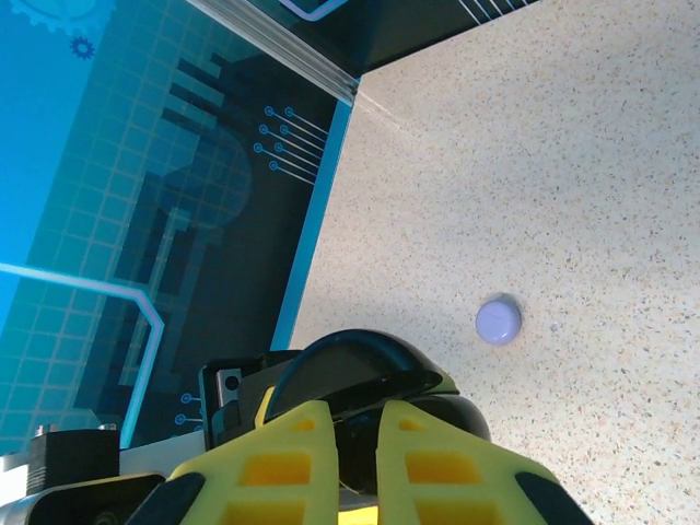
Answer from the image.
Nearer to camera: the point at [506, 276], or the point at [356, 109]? The point at [506, 276].
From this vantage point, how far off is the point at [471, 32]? 0.634 m.
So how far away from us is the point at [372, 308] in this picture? 0.635 m.
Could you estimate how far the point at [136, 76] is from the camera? 0.658 m.
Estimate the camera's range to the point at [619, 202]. 0.414 m.
